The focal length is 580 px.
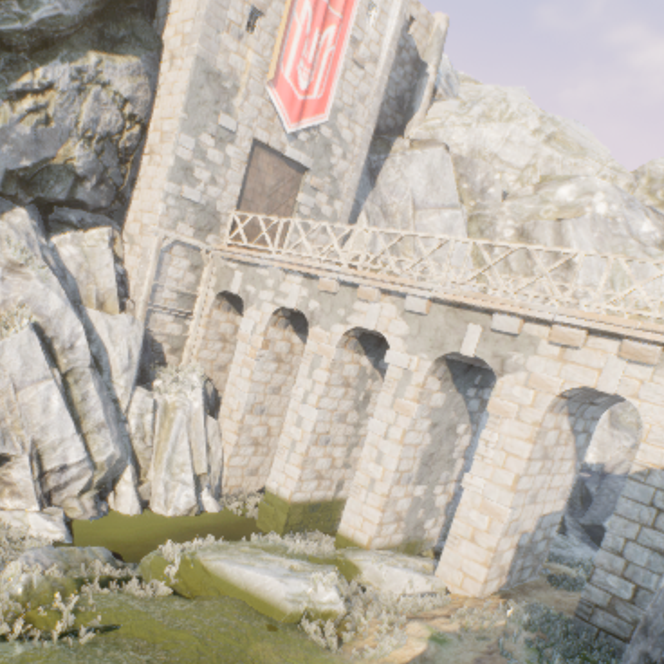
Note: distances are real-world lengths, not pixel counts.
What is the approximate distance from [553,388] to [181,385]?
11.5m

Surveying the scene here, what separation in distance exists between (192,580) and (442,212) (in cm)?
2311

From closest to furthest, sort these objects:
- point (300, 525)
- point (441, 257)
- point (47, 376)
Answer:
1. point (47, 376)
2. point (300, 525)
3. point (441, 257)

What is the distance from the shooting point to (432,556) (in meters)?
17.0

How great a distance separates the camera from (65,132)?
55.4ft

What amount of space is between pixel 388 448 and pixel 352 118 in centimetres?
1507

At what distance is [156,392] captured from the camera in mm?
18573

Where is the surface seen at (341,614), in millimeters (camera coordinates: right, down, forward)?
(180, 5659, 10972)

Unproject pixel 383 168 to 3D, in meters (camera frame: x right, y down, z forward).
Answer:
(2.23, -7.58, 29.49)

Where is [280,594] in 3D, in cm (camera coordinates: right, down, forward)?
(-103, 518, 1072)

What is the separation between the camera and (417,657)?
9944 mm

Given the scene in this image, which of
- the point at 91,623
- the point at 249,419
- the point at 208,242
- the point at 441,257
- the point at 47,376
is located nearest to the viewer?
the point at 91,623

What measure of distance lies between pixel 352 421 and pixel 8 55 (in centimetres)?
1379

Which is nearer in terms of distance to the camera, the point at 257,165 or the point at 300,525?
the point at 300,525

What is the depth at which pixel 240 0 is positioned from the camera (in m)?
19.8

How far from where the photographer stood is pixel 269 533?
16.7 meters

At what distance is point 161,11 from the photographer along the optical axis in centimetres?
2054

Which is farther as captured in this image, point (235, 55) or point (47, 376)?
point (235, 55)

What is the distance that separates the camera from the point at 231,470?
18833 millimetres

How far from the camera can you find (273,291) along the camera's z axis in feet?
61.2

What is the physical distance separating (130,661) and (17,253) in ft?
36.5

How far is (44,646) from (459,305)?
11383 mm

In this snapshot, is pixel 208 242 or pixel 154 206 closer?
pixel 154 206
